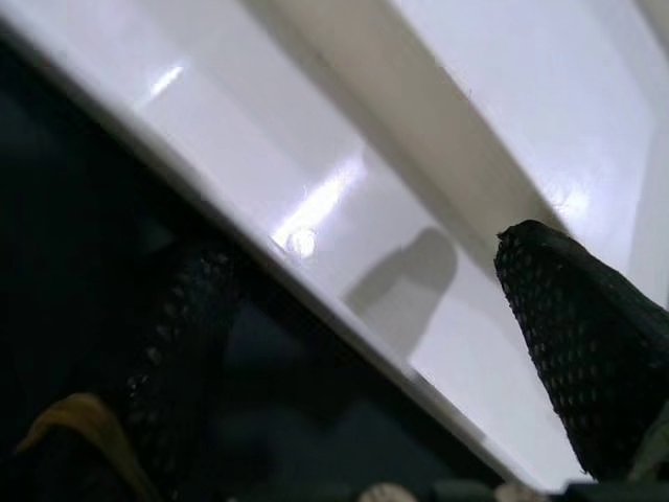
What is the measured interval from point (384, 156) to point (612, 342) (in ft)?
0.232

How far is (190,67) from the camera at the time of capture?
0.094 metres

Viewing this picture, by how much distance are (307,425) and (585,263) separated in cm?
7.5

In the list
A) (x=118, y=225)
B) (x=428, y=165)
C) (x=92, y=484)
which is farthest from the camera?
(x=428, y=165)

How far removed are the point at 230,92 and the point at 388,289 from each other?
0.208 feet

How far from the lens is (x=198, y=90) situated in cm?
9.3

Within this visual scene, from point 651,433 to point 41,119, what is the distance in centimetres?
11.3

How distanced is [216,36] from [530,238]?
0.273ft

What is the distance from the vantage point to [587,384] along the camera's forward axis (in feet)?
0.223

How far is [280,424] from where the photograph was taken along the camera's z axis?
105 mm

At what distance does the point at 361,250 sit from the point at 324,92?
42mm

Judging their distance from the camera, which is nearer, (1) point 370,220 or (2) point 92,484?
(2) point 92,484

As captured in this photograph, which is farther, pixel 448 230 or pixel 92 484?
pixel 448 230

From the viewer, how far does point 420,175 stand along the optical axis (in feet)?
0.399

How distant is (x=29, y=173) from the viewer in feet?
0.261

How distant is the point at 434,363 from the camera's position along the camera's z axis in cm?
12.1

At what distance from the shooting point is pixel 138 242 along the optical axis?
0.089 metres

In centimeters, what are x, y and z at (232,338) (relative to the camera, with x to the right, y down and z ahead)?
(-2.3, 2.1, 9.5)

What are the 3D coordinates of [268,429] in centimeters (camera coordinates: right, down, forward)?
(-1.6, 4.5, 10.4)

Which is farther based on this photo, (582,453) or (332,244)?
(332,244)

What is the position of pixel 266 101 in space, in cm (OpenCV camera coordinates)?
(-1.6, -3.4, 10.1)

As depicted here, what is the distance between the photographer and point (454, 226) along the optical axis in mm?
126

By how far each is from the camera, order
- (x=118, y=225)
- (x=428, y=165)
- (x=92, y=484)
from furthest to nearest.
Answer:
(x=428, y=165)
(x=118, y=225)
(x=92, y=484)
